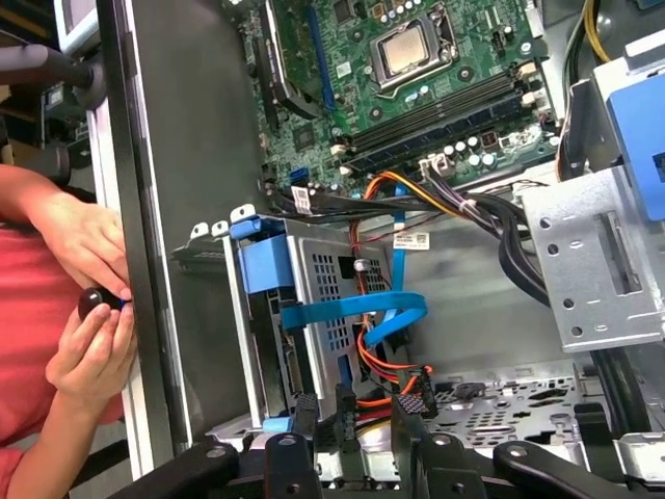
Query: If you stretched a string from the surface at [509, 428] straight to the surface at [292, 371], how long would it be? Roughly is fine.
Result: 11 centimeters
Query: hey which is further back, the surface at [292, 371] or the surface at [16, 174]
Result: The surface at [16, 174]
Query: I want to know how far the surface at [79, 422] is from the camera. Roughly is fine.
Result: 54 centimeters
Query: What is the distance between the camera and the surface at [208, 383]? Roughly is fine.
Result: 27 centimeters
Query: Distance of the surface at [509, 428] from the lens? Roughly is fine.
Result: 21 centimeters
